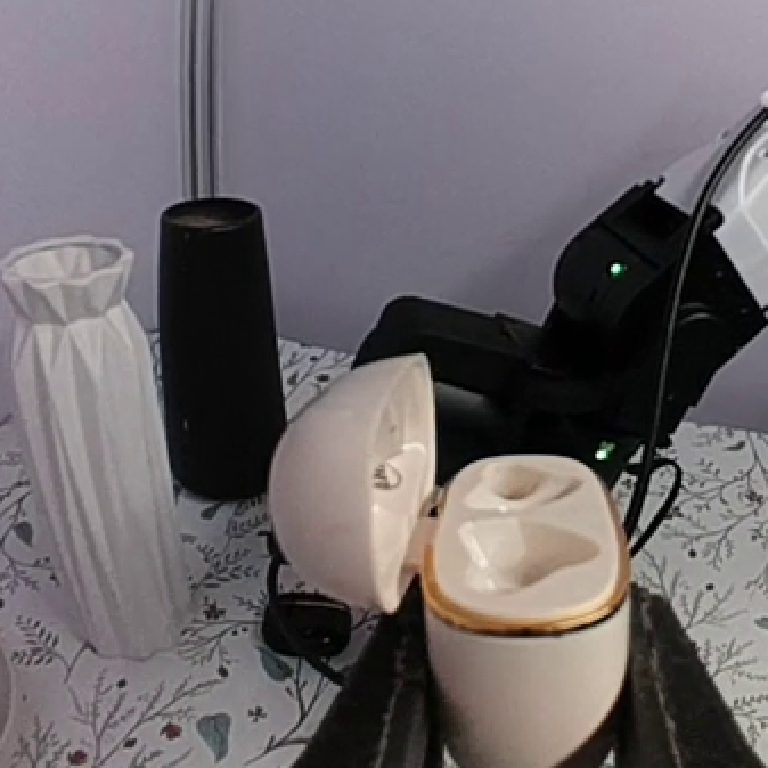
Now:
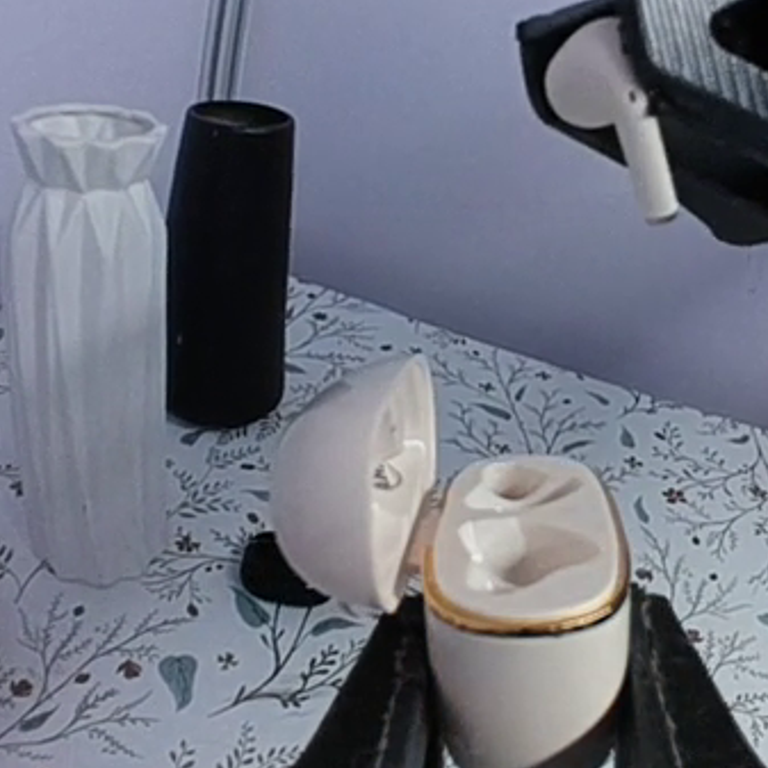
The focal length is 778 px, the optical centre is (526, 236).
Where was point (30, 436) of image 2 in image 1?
[56, 535]
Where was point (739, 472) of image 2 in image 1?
[735, 480]
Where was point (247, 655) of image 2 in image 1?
[274, 707]
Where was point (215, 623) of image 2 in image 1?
[244, 681]
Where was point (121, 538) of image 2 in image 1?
[151, 615]
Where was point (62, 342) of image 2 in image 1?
[70, 455]
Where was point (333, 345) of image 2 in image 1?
hidden
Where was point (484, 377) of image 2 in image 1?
hidden
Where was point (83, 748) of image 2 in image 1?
out of view
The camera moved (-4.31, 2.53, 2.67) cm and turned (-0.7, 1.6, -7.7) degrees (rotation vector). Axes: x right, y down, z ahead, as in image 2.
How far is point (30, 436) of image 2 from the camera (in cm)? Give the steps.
Match in image 1: (56, 535)
Lens distortion: too large to triangulate
Estimated depth ~ 30.6 cm
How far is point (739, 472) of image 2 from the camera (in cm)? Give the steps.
Match in image 1: (735, 480)
Lens distortion: too large to triangulate
Estimated depth ~ 59.6 cm
